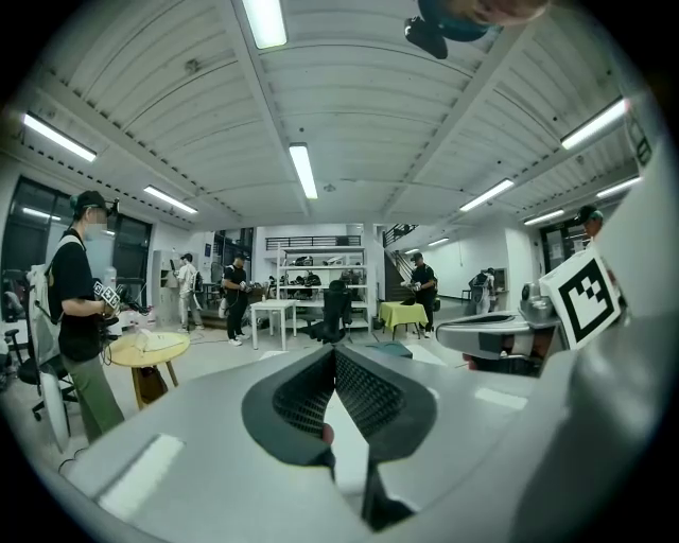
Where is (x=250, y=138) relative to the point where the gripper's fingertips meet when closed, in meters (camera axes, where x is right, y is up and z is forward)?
(-1.064, 1.691, 1.430)

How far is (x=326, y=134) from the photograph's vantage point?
163.7 cm

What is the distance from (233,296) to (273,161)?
232.5cm

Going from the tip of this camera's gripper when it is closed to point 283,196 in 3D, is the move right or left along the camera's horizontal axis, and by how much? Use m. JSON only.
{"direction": "left", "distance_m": 1.097}

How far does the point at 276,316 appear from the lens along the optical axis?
131.63 inches

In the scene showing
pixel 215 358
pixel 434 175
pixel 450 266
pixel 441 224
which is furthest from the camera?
pixel 450 266

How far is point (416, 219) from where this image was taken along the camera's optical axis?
4020 millimetres

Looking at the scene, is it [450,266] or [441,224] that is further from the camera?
[450,266]

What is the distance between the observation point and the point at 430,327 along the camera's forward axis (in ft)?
9.70

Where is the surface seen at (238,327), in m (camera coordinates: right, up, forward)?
(-1.832, -1.111, 2.660)

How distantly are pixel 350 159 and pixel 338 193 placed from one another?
102.5cm

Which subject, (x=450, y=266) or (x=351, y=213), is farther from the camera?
(x=450, y=266)

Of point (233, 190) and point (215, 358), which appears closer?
point (215, 358)

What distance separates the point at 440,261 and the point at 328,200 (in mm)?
5073

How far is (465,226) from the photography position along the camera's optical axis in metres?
4.09

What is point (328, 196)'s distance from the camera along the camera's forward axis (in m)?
3.25

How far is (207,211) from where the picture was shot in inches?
129.99

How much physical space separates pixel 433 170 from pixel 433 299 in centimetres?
246.3

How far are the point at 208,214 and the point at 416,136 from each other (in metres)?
4.83

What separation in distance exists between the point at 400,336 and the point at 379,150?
3.27 m

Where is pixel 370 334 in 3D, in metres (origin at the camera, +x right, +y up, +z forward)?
(0.744, -1.387, 3.169)

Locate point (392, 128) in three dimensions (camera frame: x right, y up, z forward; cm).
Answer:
(69.0, 170.2, 151.8)

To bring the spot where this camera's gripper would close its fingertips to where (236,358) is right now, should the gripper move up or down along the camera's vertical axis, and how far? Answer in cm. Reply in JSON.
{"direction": "down", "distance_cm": 127.4}

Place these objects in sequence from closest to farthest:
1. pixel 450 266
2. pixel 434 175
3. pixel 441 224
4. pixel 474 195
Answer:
pixel 434 175
pixel 474 195
pixel 441 224
pixel 450 266

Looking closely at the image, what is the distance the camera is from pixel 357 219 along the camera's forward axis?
403.5 centimetres

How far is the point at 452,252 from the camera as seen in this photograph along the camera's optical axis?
5109mm

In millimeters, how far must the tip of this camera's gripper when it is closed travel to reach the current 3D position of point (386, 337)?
3267
